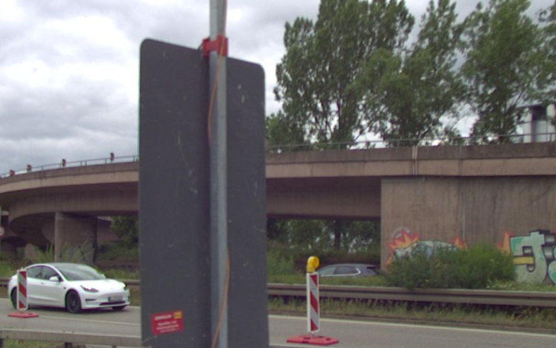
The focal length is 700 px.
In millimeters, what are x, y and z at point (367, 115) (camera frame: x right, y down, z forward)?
(5934, -3746, 49221)

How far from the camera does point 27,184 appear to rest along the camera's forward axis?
52.2 meters

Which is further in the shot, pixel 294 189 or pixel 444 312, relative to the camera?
pixel 294 189

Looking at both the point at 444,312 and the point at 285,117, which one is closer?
the point at 444,312

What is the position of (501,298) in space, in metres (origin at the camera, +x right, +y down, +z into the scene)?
(4.92, 2.70, 15.96)

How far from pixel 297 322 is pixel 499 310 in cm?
458

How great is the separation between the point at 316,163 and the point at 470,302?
17608mm

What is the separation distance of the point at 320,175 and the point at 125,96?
31.6 meters

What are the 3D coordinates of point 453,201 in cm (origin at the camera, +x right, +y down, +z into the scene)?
(718, 115, 2987)

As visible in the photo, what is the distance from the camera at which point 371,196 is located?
113ft

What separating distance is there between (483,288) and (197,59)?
1527 centimetres

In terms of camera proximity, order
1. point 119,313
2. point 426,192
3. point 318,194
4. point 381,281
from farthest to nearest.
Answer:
point 318,194, point 426,192, point 119,313, point 381,281

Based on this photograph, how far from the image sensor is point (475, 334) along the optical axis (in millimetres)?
13955

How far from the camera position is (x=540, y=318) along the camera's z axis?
1512cm

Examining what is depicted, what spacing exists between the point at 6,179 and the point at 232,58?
58531mm

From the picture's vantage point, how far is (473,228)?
29.3m

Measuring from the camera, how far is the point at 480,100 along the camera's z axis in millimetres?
47893

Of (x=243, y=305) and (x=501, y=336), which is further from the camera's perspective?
(x=243, y=305)

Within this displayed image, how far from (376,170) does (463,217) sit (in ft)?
14.2

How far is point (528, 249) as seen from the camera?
2782 cm

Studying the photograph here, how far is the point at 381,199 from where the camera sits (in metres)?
31.8

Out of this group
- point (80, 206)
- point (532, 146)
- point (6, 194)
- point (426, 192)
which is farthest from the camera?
point (6, 194)

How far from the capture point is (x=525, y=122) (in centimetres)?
4775
